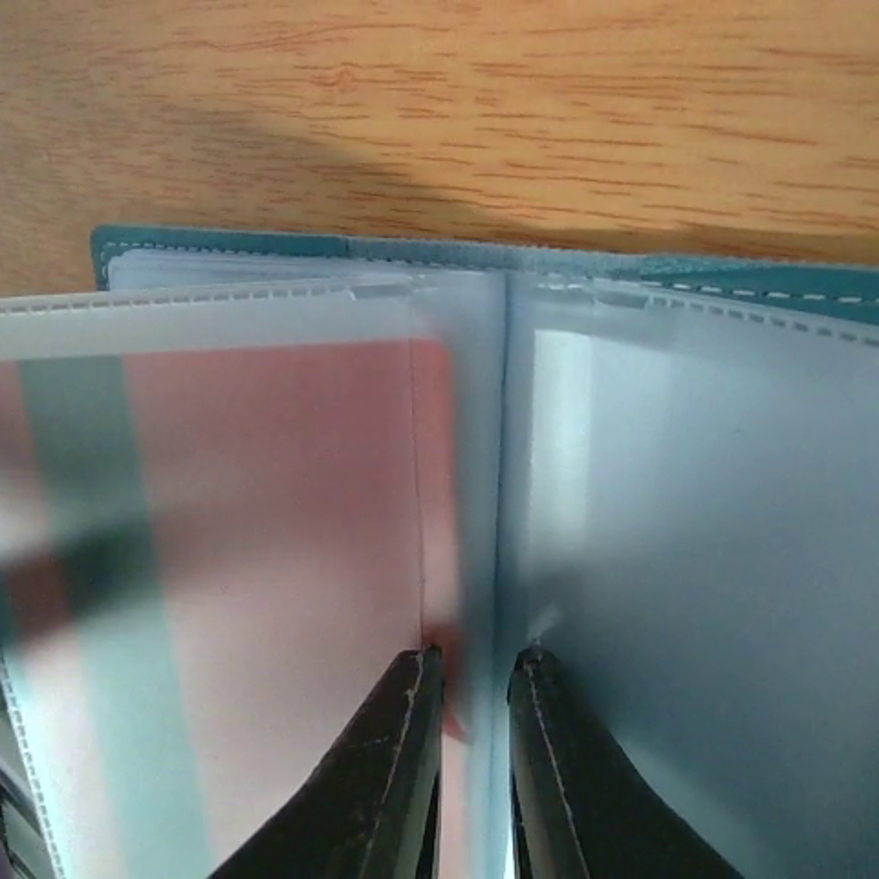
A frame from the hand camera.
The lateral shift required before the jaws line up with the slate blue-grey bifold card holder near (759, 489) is 1.1 in right.
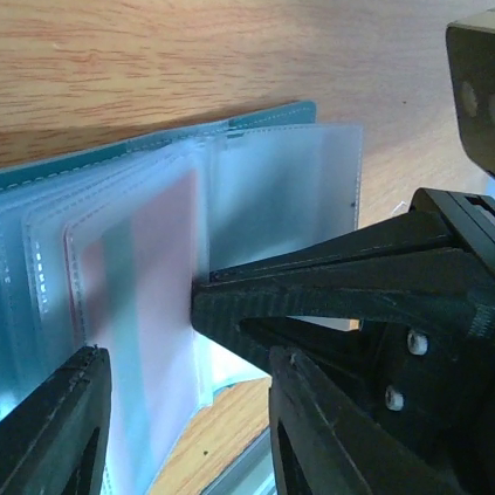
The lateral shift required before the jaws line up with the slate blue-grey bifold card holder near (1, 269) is 1.4 in left.
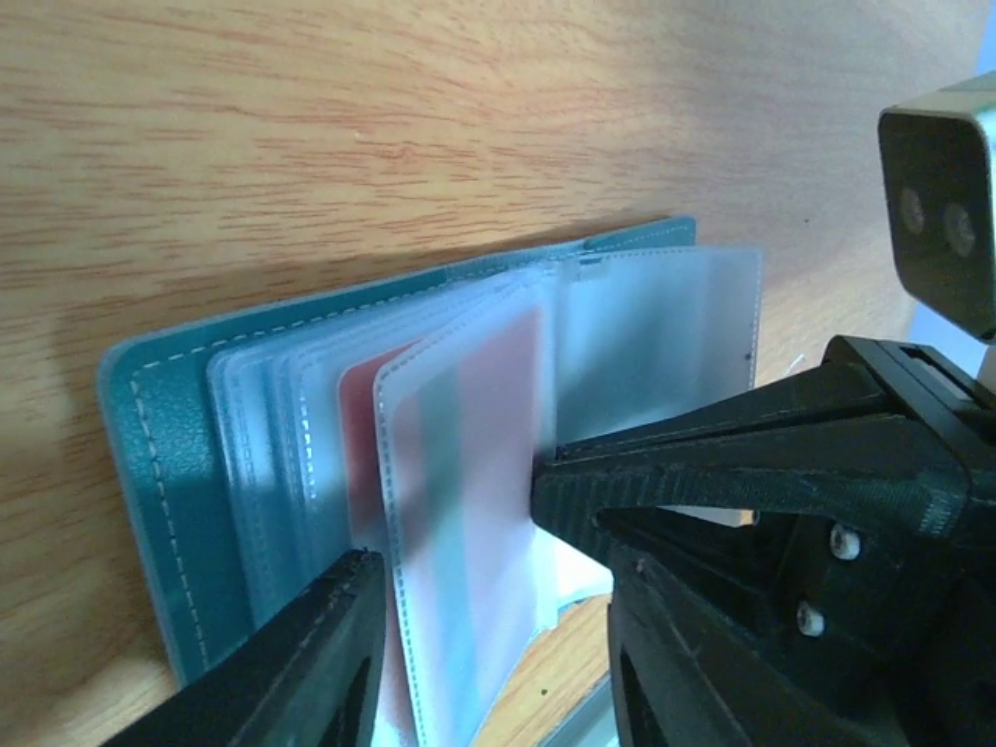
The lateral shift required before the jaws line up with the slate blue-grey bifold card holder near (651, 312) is 1.5 in right.
